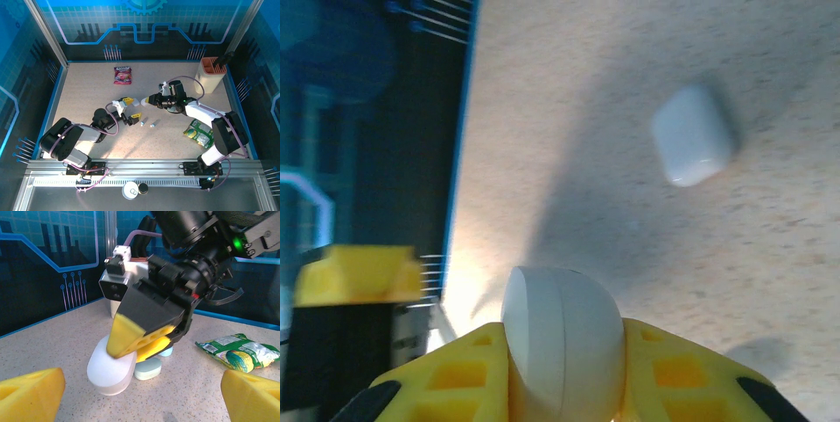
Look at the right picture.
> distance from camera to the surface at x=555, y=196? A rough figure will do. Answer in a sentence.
Relative to the camera, the surface at x=555, y=196 sits at a depth of 0.36m.
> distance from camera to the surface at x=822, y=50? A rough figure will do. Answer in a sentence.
Relative to the camera, the surface at x=822, y=50 sits at a depth of 0.17m.
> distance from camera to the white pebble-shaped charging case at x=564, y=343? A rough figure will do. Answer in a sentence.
Relative to the camera, the white pebble-shaped charging case at x=564, y=343 sits at a depth of 0.07m.
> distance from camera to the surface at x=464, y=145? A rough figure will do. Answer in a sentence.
Relative to the camera, the surface at x=464, y=145 sits at a depth of 0.62m.
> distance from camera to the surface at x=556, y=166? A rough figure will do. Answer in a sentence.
Relative to the camera, the surface at x=556, y=166 sits at a depth of 0.36m.
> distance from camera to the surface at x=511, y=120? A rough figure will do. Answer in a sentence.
Relative to the camera, the surface at x=511, y=120 sits at a depth of 0.46m.
